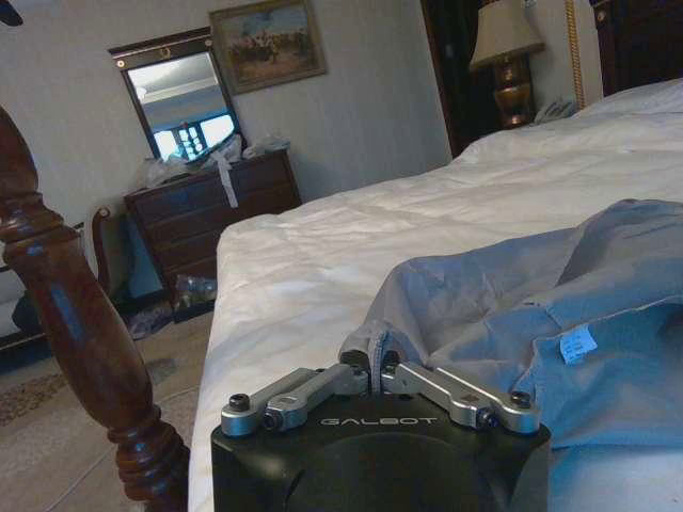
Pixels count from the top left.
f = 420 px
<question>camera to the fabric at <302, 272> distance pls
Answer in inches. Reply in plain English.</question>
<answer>The estimated depth of the fabric at <302, 272> from the camera is 30 in.</answer>
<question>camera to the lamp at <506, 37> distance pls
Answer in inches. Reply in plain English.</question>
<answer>The estimated depth of the lamp at <506, 37> from the camera is 94 in.</answer>
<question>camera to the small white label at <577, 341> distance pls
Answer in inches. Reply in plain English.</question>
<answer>The estimated depth of the small white label at <577, 341> from the camera is 11 in.</answer>
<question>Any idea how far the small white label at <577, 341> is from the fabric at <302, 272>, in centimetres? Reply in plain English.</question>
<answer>The direct distance between the small white label at <577, 341> and the fabric at <302, 272> works out to 54 cm.</answer>
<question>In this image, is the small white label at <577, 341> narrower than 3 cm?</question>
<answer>yes</answer>
